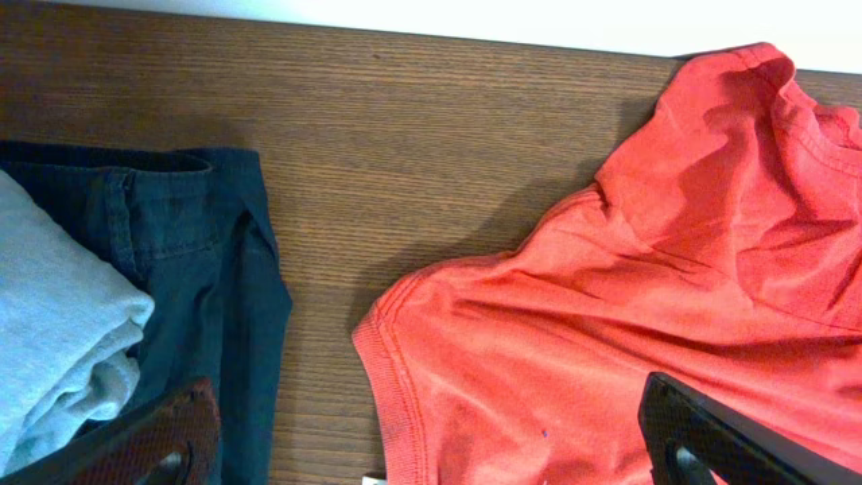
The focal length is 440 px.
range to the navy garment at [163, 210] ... 187 mm.
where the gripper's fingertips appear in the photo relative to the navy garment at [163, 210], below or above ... Below.
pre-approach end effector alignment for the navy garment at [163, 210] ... 115 mm left / 2 mm up.
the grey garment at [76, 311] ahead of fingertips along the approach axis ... 58 mm.
